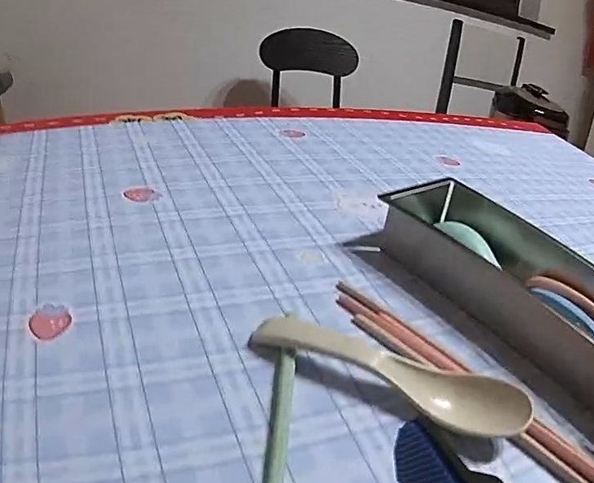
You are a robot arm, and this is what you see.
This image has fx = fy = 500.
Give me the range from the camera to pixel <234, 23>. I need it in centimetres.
124.3 cm.
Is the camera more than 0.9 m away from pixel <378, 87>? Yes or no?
Yes.
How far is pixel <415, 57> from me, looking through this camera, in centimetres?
152.2 cm.
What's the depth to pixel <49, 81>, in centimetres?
110.1 cm.
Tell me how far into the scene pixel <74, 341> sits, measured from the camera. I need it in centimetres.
23.3 cm.
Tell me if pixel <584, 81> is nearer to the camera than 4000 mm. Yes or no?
Yes.
